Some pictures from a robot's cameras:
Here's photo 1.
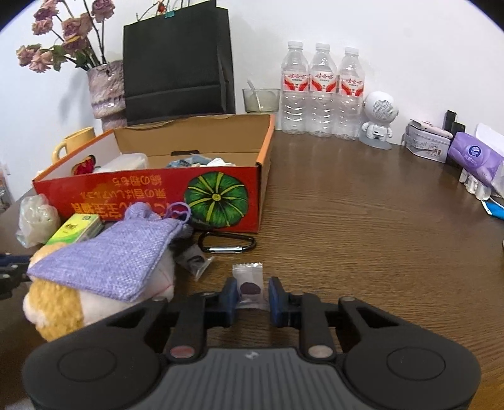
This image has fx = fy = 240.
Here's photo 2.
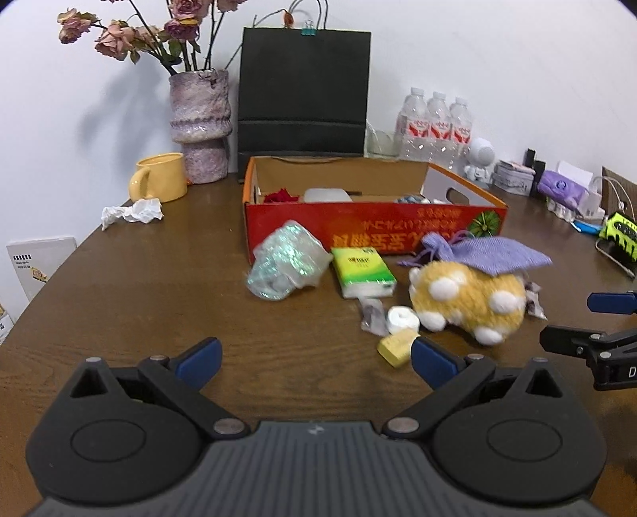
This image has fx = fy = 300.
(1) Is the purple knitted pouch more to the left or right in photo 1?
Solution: left
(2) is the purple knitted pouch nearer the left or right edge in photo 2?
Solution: right
